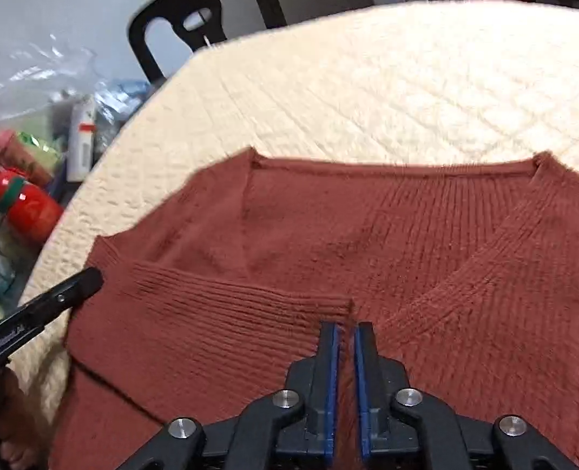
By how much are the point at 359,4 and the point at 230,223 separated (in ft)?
2.921

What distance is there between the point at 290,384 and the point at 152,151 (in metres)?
0.339

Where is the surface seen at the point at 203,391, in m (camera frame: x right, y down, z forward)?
(-0.040, 0.067, 0.132)

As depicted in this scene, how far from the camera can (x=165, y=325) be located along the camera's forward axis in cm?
16.5

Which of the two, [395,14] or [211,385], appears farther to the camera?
[395,14]

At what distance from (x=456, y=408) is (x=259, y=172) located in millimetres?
177

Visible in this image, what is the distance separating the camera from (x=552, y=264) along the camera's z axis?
0.321 feet

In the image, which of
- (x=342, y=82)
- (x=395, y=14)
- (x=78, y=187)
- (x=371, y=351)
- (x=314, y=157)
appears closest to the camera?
(x=371, y=351)

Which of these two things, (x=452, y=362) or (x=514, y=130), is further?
(x=514, y=130)

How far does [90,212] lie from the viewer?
35.0cm

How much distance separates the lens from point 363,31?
318 millimetres

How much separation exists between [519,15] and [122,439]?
0.486m

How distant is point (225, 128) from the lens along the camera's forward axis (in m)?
0.295

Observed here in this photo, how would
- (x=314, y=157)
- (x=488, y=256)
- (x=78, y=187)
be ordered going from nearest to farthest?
(x=488, y=256) < (x=314, y=157) < (x=78, y=187)

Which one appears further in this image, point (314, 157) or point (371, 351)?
point (314, 157)

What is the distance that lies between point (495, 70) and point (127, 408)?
32.9 cm

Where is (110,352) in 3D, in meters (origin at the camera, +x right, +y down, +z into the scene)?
(-0.110, 0.068, 0.171)

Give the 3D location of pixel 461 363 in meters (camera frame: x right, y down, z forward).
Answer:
(0.058, 0.045, 0.097)

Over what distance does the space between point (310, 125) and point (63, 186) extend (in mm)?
468

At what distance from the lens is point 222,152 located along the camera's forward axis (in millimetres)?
269

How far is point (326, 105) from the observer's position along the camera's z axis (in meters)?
0.244

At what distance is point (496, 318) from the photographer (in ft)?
0.325

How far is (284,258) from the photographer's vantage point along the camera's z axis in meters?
0.164
